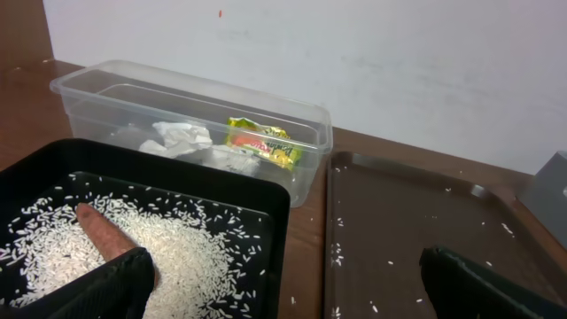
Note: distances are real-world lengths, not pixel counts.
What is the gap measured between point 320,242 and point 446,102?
42.5 centimetres

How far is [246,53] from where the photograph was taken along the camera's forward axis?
0.566m

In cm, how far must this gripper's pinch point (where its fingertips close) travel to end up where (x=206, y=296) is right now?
18.2

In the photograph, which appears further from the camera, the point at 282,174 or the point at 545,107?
the point at 545,107

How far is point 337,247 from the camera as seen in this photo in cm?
32.3

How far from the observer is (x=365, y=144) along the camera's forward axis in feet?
1.880

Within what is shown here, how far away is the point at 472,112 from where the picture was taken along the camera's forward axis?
1.886ft

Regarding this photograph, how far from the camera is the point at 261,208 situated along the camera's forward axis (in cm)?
34.4

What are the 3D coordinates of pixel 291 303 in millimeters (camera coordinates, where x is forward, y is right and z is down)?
(260, 6, 130)

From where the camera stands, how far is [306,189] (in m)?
0.353

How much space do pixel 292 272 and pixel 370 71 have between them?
0.423 metres

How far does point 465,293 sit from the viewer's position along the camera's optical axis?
0.230 ft

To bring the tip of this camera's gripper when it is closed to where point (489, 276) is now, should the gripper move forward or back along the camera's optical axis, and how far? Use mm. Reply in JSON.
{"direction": "back", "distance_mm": 26}

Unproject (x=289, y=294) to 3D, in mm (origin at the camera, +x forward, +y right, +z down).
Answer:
(266, 3, 124)

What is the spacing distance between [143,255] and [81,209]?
23.4 cm

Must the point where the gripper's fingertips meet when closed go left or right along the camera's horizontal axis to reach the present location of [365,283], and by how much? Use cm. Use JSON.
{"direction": "right", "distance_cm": 8.2}

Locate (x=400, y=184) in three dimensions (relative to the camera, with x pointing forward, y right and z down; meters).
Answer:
(0.470, 0.187, 0.040)

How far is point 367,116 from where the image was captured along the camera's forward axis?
60.3 centimetres

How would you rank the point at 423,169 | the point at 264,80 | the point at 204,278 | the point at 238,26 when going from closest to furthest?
the point at 204,278, the point at 423,169, the point at 238,26, the point at 264,80

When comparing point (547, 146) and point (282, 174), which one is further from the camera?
point (547, 146)

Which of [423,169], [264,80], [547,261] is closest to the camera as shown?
[547,261]

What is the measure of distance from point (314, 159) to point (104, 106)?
0.236 m

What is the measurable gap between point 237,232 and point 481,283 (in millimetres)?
267

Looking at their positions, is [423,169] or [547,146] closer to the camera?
[423,169]

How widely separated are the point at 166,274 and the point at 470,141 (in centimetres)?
62.5

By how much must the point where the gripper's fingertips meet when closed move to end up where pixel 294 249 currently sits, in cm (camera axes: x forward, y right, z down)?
(21.8, 1.1, 6.3)

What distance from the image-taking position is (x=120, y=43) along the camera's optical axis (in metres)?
0.582
